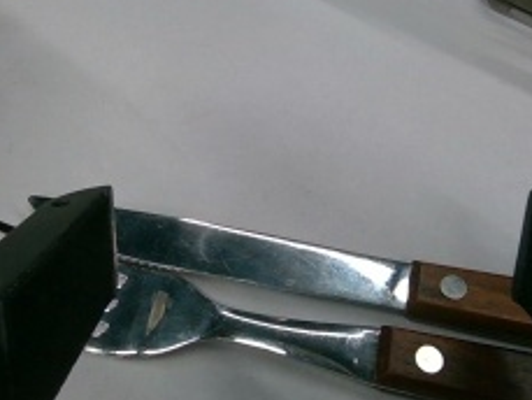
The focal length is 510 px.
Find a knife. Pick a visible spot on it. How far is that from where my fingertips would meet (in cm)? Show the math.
Where the fingertips would meet: pixel (304, 203), depth ≈ 11.2 cm
Knife: pixel (447, 296), depth ≈ 11.6 cm
Forward = object depth - fingertip depth = 11.6 - 11.2 = 0.4 cm
Right of the fingertips ≈ 3.3 cm
Down from the fingertips ≈ 2.2 cm
Distance = sqrt(forward^2 + right^2 + down^2) = sqrt(0.4^2 + 3.3^2 + 2.2^2) = 4.0 cm
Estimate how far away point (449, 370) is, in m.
0.107
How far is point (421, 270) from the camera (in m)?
0.121
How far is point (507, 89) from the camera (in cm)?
16.4
